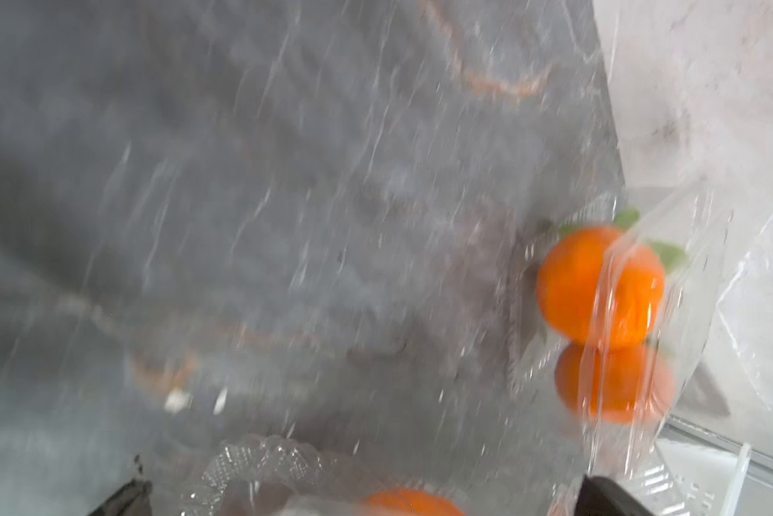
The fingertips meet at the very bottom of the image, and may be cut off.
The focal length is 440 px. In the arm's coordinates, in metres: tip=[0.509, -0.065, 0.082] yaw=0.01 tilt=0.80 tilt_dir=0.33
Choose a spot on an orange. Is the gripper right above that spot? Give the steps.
Orange: pixel (567, 284)
Going straight down, the gripper lands at: (230, 396)
Gap right in the image ≈ 0.177 m
Gap up in the image ≈ 0.004 m
Image right, in the arm's axes = (cos(yaw), sin(yaw)) = (cos(0.01), sin(0.01)) = (1.000, 0.010)
Image up, in the arm's axes = (-sin(yaw), cos(yaw)) = (-0.010, 1.000)
Move = gap right · image right + gap up · image up = 0.177 · (1.000, 0.010) + 0.004 · (-0.010, 1.000) = (0.177, 0.006) m
Goal = tip + move = (0.509, -0.065) + (0.177, 0.006) = (0.686, -0.059) m
Distance to move = √(0.177² + 0.006²) = 0.177 m
Lined up (within 0.02 m)? 0.177 ≥ 0.02, so no
